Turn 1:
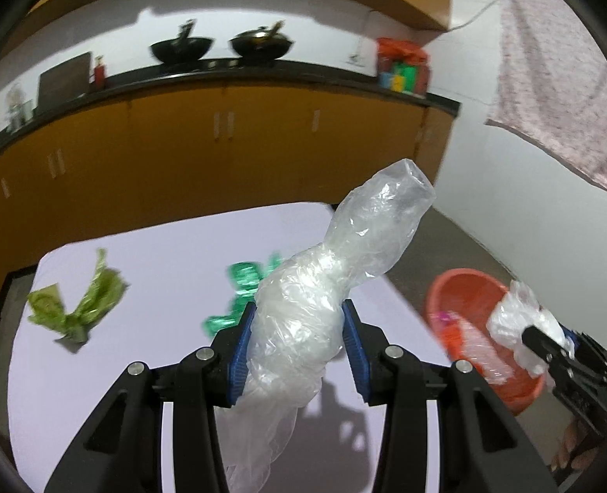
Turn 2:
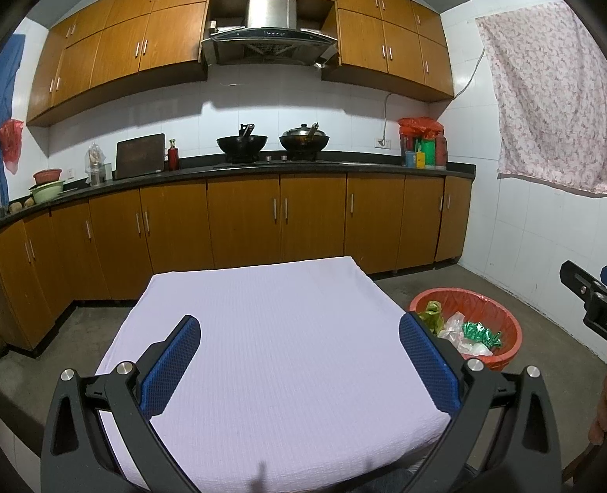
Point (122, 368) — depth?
6.0 cm
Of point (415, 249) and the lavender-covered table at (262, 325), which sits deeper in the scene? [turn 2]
point (415, 249)
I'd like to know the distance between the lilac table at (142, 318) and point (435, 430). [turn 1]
34.1 cm
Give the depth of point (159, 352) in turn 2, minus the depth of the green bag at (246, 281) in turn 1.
-16.7 cm
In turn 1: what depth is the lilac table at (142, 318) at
22.5 cm
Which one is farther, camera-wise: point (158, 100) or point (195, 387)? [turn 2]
point (158, 100)
